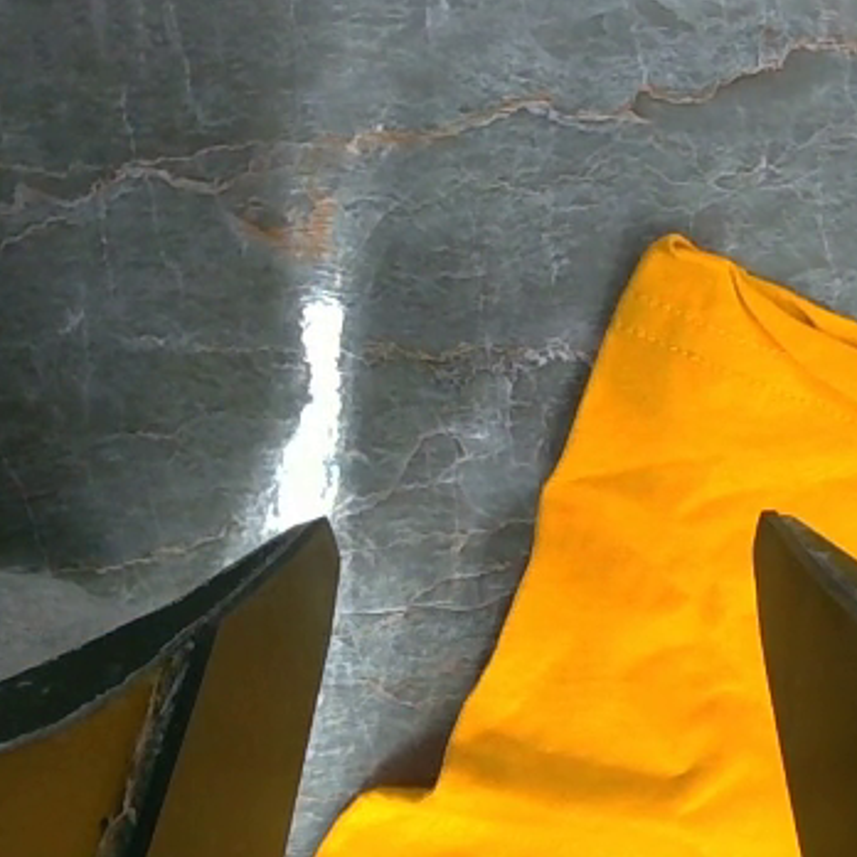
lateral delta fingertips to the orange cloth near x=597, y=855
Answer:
right 1.1 centimeters
